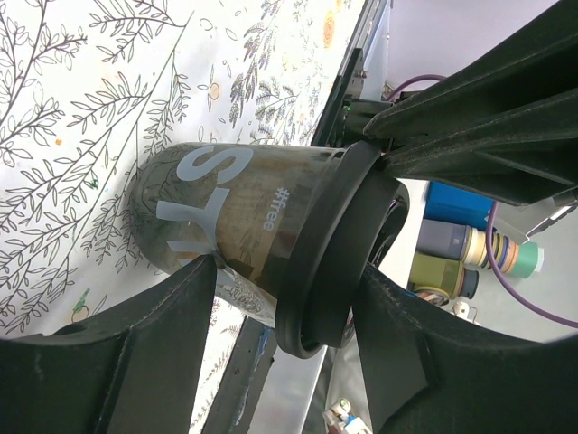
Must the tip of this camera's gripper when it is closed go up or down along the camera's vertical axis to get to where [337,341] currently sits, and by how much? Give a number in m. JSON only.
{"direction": "down", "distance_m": 0.022}

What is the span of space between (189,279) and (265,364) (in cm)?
32.5

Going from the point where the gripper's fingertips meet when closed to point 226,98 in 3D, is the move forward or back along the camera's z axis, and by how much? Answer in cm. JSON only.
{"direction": "forward", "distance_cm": 6.2}

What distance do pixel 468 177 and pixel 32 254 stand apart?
0.177 m

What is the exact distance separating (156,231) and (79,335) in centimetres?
8.9

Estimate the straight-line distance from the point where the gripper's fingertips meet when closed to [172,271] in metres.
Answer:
0.051

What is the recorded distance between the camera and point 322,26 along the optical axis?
0.333 m

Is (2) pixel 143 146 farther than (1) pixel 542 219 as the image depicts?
No

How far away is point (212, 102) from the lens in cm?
20.0

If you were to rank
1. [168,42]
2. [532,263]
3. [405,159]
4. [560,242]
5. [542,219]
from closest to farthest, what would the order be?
1. [405,159]
2. [168,42]
3. [542,219]
4. [532,263]
5. [560,242]

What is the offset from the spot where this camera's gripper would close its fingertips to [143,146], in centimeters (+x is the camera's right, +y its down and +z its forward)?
(-6.1, -5.1, 1.0)

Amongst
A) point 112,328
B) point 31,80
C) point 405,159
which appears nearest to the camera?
point 112,328

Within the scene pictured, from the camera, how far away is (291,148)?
0.142 metres

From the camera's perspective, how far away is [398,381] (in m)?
0.078

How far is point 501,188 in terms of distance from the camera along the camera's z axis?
15.9cm

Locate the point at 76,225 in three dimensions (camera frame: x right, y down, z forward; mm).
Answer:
(-80, 2, 136)

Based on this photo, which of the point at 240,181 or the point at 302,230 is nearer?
the point at 302,230

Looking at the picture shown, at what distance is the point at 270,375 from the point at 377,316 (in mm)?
382

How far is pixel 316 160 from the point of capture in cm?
12.7

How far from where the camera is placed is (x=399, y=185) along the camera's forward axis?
0.126 m

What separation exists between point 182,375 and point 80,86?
0.343 ft

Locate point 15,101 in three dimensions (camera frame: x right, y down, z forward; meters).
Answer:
(-0.081, -0.036, 0.107)

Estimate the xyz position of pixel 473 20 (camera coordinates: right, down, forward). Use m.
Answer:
(0.314, -0.327, 0.573)

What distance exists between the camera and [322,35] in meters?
0.338

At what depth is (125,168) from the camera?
0.500 ft

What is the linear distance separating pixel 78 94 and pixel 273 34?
163 millimetres
